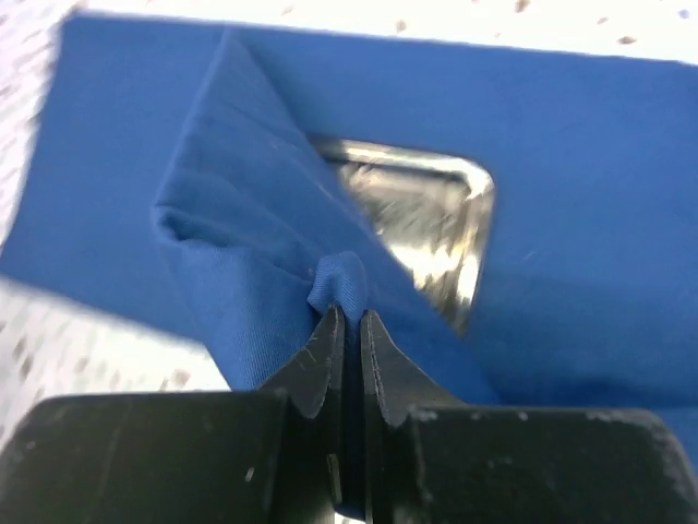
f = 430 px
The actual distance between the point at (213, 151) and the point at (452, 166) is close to 18.9 cm.
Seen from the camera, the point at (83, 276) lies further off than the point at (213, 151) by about 13.2 cm.
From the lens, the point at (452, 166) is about 35.5 cm away.
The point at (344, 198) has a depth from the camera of 35.0 cm.
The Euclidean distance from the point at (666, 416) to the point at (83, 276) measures 53.9 cm.
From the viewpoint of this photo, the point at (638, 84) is 32.7 cm away.
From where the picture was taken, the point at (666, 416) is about 30.1 cm away.
